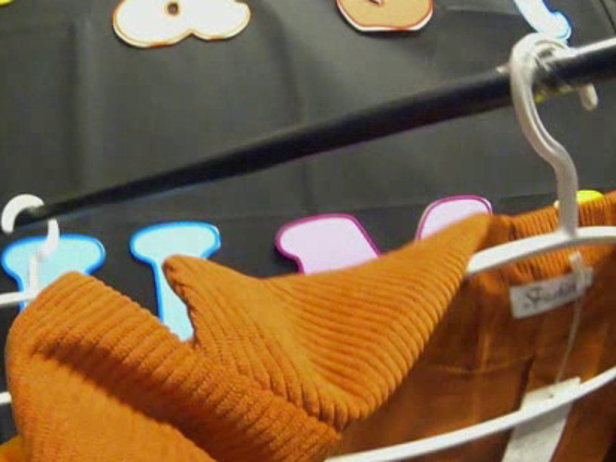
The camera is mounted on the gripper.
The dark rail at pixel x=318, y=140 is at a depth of 24.3 cm.
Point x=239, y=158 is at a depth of 25.6 cm.
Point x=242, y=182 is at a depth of 70.0 cm.
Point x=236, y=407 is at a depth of 10.8 cm.
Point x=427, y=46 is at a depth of 81.3 cm.
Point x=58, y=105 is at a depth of 66.5 cm.
